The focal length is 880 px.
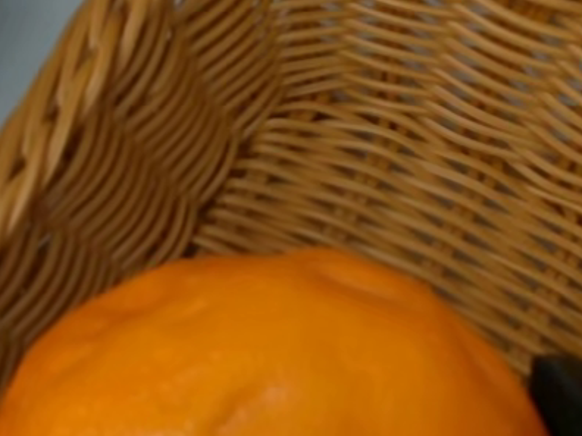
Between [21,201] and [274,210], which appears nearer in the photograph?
[21,201]

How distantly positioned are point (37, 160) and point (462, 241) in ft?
0.396

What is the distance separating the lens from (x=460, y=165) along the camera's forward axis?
24.8 centimetres

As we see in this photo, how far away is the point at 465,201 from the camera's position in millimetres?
243

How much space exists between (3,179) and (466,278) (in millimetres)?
127

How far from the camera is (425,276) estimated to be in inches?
9.44

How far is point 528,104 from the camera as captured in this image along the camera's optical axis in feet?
0.764

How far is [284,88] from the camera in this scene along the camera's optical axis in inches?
9.63

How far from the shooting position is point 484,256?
0.240 metres

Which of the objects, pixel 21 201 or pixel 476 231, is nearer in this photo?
pixel 21 201

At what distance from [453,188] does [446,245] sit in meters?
0.016

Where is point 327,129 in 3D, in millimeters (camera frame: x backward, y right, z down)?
(-248, 10, -25)

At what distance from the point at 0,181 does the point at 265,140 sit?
3.68 inches

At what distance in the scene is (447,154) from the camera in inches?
9.66

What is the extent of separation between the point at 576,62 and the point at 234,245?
0.098 meters

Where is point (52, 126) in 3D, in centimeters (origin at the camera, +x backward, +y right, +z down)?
(-17.3, -4.8, -1.8)

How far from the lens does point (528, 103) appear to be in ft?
0.762

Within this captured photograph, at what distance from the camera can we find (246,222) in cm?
24.1

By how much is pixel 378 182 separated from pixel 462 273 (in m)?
0.033

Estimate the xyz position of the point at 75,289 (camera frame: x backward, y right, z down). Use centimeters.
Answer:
(-19.6, -4.8, 1.6)
